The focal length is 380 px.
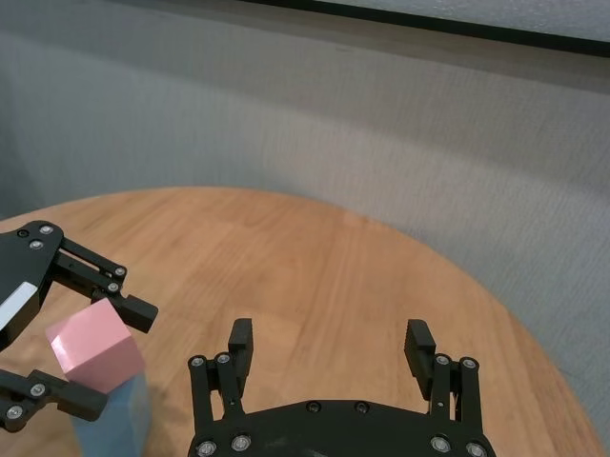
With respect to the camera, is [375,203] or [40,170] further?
[40,170]

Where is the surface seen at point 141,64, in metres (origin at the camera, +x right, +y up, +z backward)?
(-0.271, 0.276, -0.619)

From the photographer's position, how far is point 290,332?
0.325m

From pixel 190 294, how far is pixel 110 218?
6.79 inches

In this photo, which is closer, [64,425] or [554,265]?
[64,425]

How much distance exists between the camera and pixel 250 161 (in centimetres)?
59.1

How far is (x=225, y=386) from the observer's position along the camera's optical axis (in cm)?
12.8

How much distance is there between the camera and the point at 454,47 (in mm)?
395

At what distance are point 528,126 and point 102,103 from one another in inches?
27.80

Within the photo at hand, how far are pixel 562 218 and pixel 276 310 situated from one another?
32.8 cm

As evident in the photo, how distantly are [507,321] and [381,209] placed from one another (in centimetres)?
21.0

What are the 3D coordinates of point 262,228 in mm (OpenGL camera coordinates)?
(-52, 2, -466)

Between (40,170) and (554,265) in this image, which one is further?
(40,170)

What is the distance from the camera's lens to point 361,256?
1.444 feet

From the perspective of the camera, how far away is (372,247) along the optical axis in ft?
1.516

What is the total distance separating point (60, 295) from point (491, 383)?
0.373 meters

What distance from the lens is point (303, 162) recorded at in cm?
54.4

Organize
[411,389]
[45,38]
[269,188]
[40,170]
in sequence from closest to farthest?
1. [411,389]
2. [269,188]
3. [45,38]
4. [40,170]

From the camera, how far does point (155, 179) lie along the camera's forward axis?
2.365 feet

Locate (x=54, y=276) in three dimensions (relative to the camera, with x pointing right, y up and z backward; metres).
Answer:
(-0.132, -0.024, -0.197)

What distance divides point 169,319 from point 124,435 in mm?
123

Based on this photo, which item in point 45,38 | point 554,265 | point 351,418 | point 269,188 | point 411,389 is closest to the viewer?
point 351,418

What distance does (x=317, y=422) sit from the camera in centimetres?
10.6
